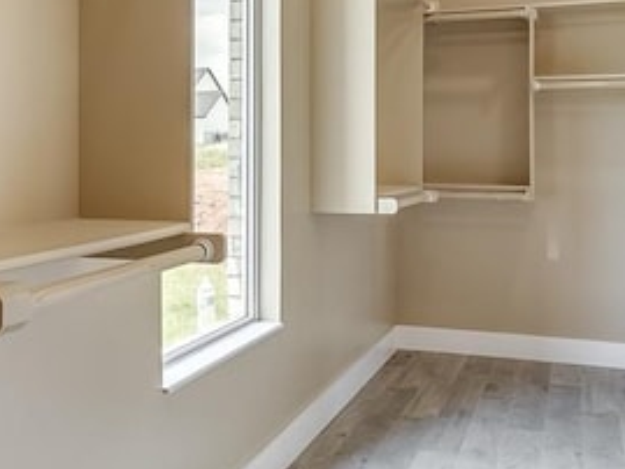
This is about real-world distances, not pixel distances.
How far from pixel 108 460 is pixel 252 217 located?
1.01 m

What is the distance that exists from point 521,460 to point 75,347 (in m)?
1.86

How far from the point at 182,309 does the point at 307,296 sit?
80 cm

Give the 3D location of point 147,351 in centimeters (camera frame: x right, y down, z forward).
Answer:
(-39, 26, 184)

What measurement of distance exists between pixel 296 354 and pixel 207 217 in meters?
0.75

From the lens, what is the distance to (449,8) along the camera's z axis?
4080 millimetres

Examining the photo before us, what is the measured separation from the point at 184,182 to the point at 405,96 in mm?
2458

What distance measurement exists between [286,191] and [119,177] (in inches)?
49.5

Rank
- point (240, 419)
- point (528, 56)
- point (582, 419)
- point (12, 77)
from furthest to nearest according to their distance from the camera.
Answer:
1. point (528, 56)
2. point (582, 419)
3. point (240, 419)
4. point (12, 77)

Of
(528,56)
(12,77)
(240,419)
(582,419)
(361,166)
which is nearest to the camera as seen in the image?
(12,77)

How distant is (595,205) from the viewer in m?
4.02

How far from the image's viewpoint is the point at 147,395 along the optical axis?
6.07ft

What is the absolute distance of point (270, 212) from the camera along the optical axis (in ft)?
8.35

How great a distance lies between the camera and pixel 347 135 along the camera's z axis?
2.81 meters

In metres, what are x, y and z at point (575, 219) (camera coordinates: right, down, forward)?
(1.37, -0.10, 4.07)

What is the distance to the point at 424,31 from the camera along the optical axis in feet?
12.9

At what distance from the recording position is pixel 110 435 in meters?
1.71

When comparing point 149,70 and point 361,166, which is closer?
point 149,70

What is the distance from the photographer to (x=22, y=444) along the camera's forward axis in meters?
1.44

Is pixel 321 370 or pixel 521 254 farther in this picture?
pixel 521 254

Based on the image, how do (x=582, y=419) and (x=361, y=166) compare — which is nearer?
(x=361, y=166)

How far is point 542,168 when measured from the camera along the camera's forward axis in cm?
406

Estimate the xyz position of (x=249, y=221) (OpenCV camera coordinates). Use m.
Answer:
(-0.21, -0.05, 2.53)
